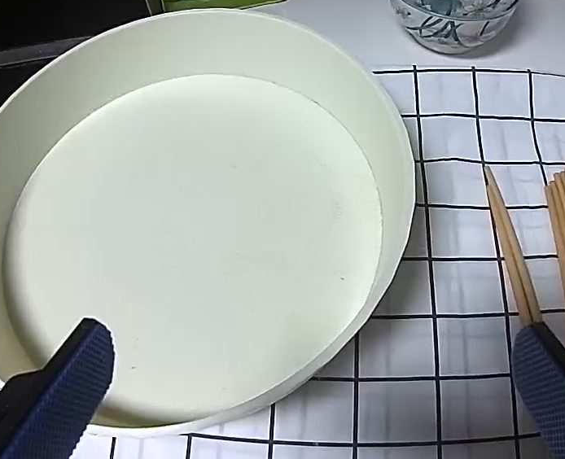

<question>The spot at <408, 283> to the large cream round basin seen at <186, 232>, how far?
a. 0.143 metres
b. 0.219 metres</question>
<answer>a</answer>
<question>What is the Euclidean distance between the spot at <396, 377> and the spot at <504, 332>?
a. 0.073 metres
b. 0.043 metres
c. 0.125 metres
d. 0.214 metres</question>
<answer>a</answer>
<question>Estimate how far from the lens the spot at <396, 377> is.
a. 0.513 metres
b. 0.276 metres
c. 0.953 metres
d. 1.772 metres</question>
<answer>b</answer>
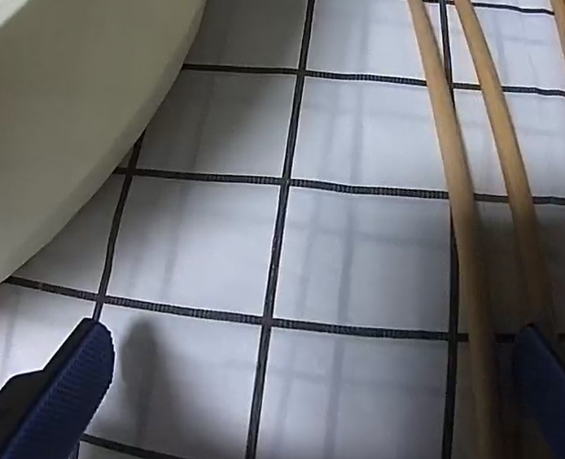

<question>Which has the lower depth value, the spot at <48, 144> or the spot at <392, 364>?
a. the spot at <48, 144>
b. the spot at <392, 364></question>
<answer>a</answer>
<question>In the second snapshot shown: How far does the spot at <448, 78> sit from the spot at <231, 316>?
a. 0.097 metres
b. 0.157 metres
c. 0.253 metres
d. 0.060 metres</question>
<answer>a</answer>
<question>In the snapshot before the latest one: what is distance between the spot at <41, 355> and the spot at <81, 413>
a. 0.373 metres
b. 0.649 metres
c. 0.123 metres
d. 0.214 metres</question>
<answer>d</answer>
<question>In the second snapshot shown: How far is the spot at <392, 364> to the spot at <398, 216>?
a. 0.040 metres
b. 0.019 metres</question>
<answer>a</answer>
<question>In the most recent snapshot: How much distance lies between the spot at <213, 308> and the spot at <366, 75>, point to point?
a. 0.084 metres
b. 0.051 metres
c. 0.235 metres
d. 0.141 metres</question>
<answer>a</answer>
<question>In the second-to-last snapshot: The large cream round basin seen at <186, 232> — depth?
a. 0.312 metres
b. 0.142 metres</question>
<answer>a</answer>
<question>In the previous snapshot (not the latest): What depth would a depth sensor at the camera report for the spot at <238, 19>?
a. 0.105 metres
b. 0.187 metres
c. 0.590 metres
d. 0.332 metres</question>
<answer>d</answer>
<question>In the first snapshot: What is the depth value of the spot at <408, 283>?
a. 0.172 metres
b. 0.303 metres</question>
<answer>b</answer>
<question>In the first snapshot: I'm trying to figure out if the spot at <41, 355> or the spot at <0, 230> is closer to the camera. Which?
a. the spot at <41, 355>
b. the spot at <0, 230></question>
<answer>a</answer>
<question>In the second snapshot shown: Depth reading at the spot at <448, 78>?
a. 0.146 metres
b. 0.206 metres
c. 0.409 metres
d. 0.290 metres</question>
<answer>a</answer>
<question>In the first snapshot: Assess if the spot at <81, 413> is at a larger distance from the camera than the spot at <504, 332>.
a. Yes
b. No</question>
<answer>b</answer>
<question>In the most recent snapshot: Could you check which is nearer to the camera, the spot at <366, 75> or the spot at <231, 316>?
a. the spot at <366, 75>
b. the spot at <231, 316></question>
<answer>b</answer>
